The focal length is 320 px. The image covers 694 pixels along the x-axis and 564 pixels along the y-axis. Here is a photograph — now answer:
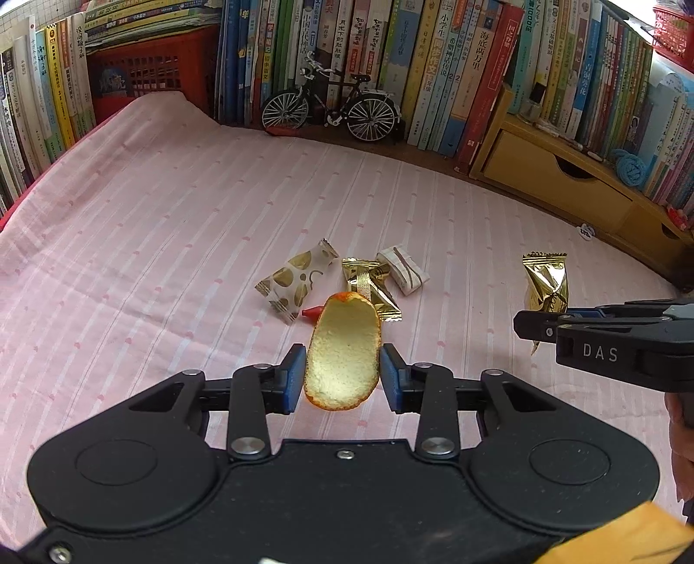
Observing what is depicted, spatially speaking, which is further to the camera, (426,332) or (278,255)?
(278,255)

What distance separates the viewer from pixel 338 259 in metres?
0.268

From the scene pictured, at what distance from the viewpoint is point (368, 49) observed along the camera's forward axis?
324 mm

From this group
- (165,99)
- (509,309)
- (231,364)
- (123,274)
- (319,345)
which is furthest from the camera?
(165,99)

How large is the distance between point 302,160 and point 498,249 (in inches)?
9.20

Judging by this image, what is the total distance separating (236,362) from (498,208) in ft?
1.065

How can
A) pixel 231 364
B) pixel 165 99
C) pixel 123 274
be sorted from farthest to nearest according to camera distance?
pixel 165 99, pixel 123 274, pixel 231 364

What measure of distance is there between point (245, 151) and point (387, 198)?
174 mm

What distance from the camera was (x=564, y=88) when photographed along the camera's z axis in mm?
303

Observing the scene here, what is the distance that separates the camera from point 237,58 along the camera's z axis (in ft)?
1.068

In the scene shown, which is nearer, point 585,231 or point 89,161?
point 89,161

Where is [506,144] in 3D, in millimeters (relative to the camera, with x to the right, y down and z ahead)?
(196, -157, 337)

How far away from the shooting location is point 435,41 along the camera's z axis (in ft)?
0.980

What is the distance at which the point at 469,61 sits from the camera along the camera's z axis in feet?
0.998

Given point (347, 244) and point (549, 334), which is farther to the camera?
point (347, 244)

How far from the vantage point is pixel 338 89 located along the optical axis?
36.0cm

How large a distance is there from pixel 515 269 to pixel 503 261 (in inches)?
0.56

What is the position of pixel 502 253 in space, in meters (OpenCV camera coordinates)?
(0.162, -0.021, 0.305)

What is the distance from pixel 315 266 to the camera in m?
0.238

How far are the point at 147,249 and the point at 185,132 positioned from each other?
0.635 ft

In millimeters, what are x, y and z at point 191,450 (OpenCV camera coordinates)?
(-31, 36, 54)

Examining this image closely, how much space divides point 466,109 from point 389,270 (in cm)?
25.4

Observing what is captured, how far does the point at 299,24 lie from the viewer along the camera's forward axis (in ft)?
0.988
